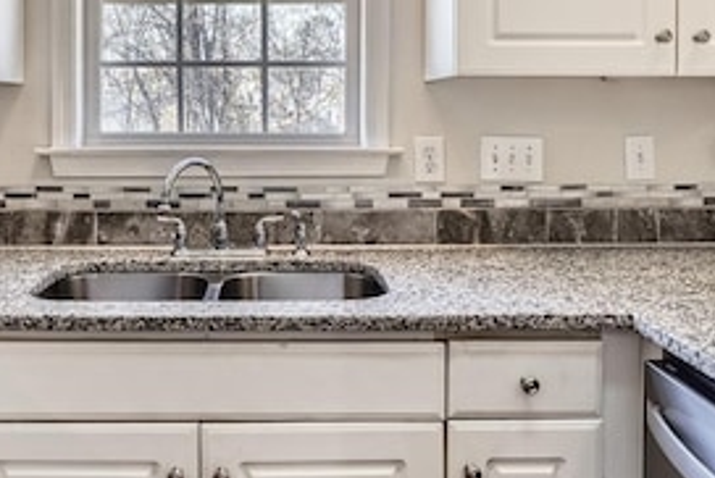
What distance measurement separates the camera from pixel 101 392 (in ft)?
4.57

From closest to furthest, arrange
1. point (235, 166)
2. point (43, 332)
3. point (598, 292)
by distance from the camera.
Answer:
point (43, 332), point (598, 292), point (235, 166)

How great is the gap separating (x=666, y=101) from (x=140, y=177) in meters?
1.41

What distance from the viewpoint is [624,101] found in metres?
2.20

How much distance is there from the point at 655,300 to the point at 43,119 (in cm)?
148

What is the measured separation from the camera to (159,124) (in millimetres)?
2069

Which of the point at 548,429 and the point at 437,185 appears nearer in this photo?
the point at 548,429

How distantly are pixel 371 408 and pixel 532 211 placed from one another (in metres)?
0.90

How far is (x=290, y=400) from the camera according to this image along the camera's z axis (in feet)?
4.79

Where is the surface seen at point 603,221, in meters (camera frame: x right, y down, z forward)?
(0.62, -0.06, 2.20)

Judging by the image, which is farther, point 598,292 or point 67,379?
point 598,292

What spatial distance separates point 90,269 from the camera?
6.05 feet

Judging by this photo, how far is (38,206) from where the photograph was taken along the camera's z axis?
6.42 ft

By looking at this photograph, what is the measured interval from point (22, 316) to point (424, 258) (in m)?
1.00

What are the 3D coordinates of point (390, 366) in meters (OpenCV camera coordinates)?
(0.05, 0.22, 1.48)

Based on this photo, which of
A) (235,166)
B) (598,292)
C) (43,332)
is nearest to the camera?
(43,332)

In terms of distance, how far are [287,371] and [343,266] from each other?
1.65 feet

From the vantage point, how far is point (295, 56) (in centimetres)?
212

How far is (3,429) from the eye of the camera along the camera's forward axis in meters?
1.37

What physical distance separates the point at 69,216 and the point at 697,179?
1.67 metres

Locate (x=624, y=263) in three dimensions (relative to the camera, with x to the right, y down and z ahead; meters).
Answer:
(0.60, 0.04, 1.99)

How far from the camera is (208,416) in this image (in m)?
1.44

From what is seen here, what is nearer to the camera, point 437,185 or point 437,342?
point 437,342
